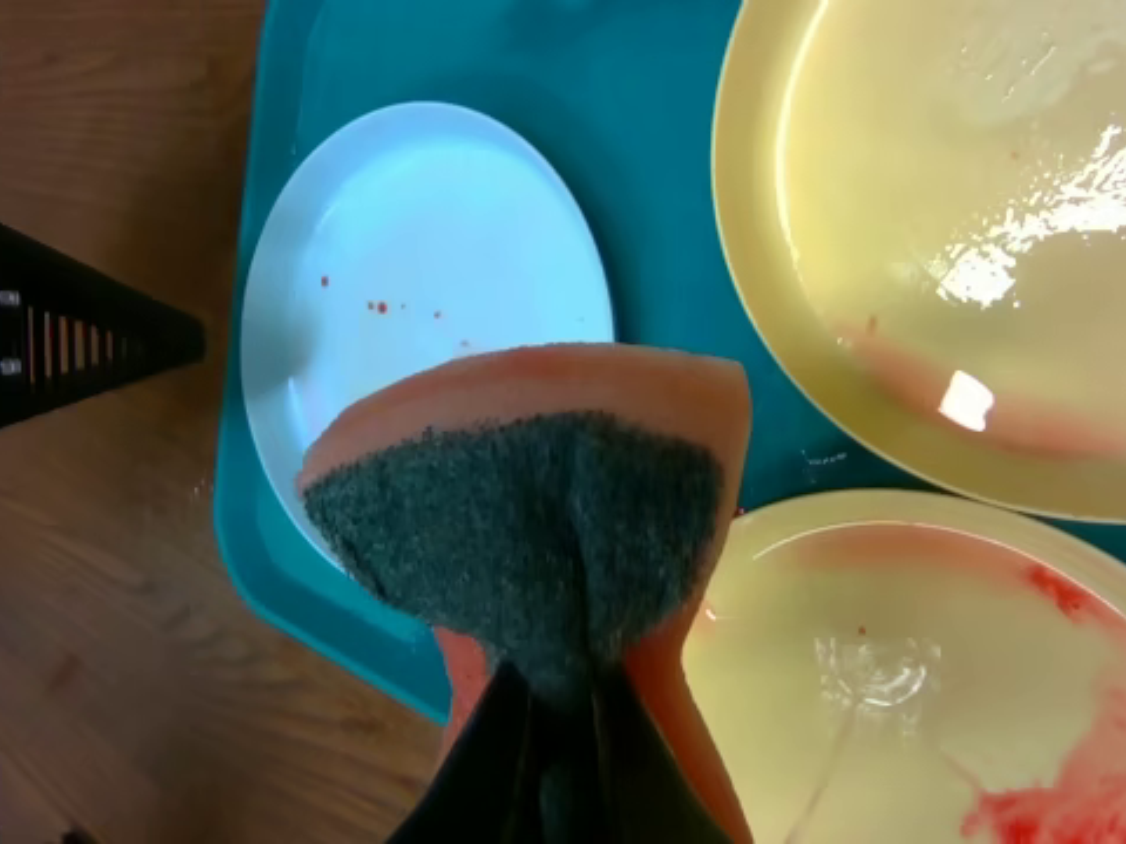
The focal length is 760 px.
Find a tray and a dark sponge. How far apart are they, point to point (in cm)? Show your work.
Tray: at (589, 71), depth ≈ 26.3 cm
Dark sponge: at (526, 528), depth ≈ 8.4 cm
Gap across the image ≈ 13.4 cm
Depth gap = 26.3 - 8.4 = 17.9 cm
Distance = sqrt(gap across the image^2 + depth gap^2) = sqrt(13.4^2 + 17.9^2) = 22.4 cm
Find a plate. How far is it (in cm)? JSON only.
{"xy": [428, 261], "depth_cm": 30.1}
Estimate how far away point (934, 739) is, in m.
0.213
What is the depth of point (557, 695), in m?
0.080
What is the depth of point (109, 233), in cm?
43.0
